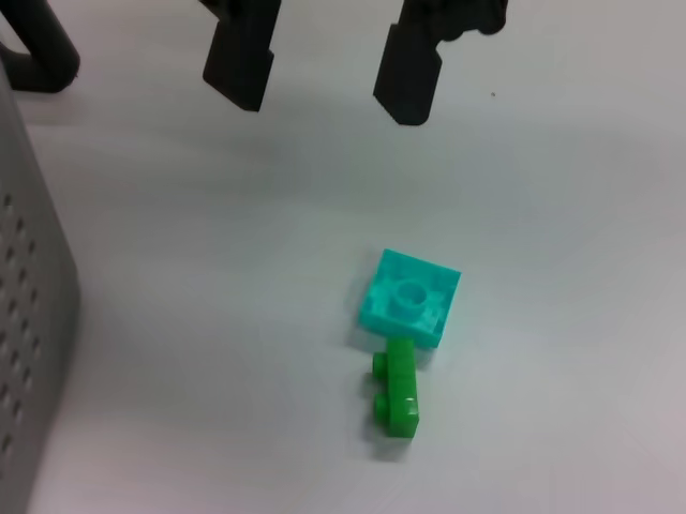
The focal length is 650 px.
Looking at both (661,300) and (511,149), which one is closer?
(661,300)

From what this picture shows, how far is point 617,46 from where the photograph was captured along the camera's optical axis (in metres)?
0.366

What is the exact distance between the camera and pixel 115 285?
25.1cm

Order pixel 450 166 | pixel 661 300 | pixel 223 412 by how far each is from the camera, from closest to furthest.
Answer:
pixel 223 412 → pixel 661 300 → pixel 450 166

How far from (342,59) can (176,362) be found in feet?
0.626

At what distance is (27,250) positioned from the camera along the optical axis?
0.185 m

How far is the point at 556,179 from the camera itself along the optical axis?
11.87 inches

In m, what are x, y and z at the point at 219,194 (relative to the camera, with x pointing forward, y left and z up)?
(0.283, 0.051, 0.029)

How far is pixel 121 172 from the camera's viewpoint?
28.7 centimetres

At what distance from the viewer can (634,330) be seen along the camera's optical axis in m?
0.254

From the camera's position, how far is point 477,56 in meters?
0.354

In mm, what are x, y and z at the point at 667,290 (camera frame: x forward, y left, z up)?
(267, -134, -12)

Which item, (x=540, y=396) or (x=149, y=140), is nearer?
(x=540, y=396)

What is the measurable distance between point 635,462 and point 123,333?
184 millimetres

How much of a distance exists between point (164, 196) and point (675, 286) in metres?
0.215

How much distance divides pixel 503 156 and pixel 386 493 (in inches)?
6.67

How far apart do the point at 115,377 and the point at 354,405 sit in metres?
0.084

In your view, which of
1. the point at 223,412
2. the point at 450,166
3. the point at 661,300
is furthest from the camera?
the point at 450,166

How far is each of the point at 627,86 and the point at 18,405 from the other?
1.046ft

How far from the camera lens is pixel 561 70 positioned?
1.152 feet

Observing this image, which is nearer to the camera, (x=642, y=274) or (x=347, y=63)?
(x=642, y=274)

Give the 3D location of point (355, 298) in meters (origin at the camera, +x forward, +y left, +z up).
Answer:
(0.255, -0.007, -0.014)

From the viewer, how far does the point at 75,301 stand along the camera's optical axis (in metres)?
0.230
